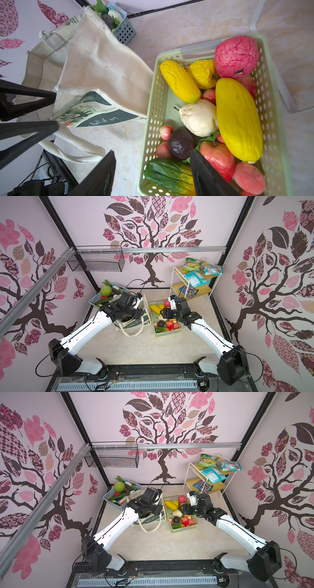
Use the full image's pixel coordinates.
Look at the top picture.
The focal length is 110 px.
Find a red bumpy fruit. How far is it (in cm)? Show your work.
Pixel: (236, 56)
Opposite edges: (232, 37), (240, 77)
Span in pixels = √((240 − 232)² + (77 − 37)²) = 41 px
True span ≈ 6.6 cm
Depth = focal length × true span ÷ span in pixels = 110 × 6.6 ÷ 41 = 17.7 cm
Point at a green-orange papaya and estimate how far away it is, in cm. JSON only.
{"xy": [168, 174], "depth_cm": 20.5}
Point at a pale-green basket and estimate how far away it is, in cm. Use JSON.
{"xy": [151, 105], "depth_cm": 25.5}
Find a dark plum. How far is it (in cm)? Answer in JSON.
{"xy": [180, 143], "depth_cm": 21.5}
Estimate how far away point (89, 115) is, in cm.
21.9
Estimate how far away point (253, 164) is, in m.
0.19
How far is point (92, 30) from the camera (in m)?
0.17
